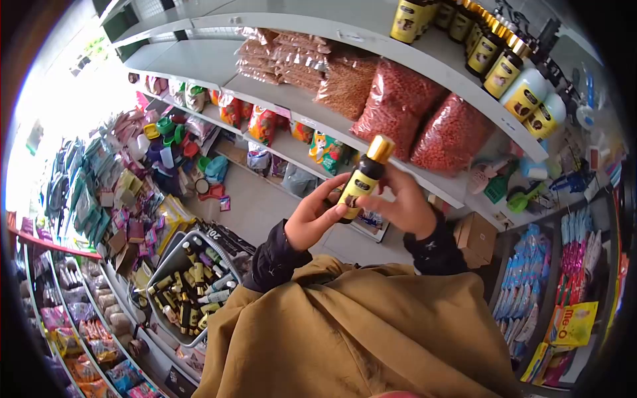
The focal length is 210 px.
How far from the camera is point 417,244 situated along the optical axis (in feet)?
1.010

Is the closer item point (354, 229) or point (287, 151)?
point (287, 151)

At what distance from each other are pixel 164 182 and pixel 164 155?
18.8cm

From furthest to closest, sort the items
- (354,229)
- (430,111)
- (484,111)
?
(354,229), (430,111), (484,111)

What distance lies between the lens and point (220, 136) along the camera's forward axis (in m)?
1.348

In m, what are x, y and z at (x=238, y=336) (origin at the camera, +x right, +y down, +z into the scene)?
(-0.094, 0.150, 0.185)

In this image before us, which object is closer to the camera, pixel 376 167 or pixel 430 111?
pixel 376 167

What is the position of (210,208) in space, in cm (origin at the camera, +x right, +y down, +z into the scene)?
(-78.9, 2.4, 131.3)

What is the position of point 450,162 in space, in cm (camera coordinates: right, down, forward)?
(31.8, -10.4, 42.7)

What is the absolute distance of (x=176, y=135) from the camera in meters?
1.108

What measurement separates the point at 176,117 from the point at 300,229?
4.982 feet

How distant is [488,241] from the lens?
3.177ft

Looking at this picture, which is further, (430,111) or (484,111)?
(430,111)

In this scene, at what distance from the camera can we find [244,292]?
0.299 m

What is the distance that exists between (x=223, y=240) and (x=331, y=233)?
0.718 meters

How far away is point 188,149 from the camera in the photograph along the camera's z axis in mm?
1232

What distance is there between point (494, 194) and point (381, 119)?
71.7 cm

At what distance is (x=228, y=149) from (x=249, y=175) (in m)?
0.281

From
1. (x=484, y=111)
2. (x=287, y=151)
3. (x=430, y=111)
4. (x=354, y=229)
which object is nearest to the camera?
(x=484, y=111)

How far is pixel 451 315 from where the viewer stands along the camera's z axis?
0.638 ft

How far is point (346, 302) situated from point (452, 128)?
0.427 metres

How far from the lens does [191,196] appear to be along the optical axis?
4.255 ft

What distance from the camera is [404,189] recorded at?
0.256m
